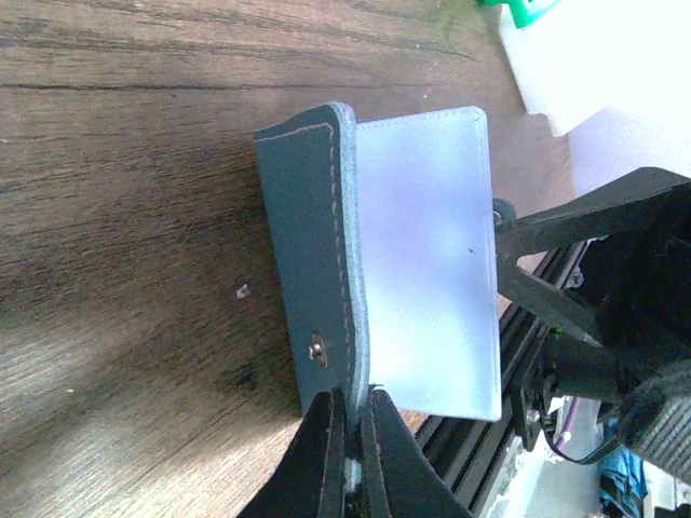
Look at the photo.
The z-distance from the camera to the point at (x=617, y=155) is 59 cm.
The estimated distance from the point at (x=597, y=424) to the point at (x=593, y=69) is 55 cm.
The point at (x=597, y=424) and the point at (x=590, y=92) differ in depth, and the closer of them is the point at (x=590, y=92).
Comparing the point at (x=593, y=69) and the point at (x=139, y=68), the smaller distance from the camera belongs to the point at (x=139, y=68).
From the viewpoint of this photo, the point at (x=671, y=241) is 15 cm away.
Measured point to point, the point at (x=590, y=92) and the point at (x=617, y=155) are 26 cm apart.
The point at (x=222, y=454) sits 13 cm from the camera.
